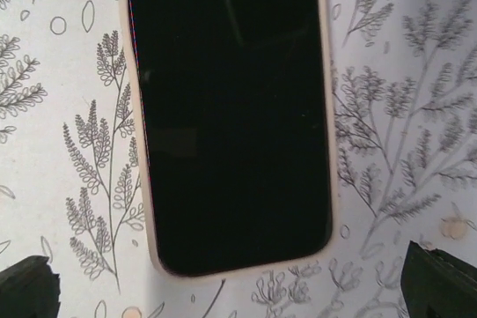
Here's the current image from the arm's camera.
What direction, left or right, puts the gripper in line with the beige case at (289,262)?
right
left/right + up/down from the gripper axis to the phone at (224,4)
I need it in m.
left: 0.006m, up: 0.057m
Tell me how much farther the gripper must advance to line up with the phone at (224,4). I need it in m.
about 0.081m
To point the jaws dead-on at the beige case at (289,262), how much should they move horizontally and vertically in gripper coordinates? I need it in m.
right: 0.022m, down: 0.046m
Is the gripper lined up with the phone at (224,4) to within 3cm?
nope
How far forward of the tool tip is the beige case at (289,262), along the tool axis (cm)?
about 5.4cm
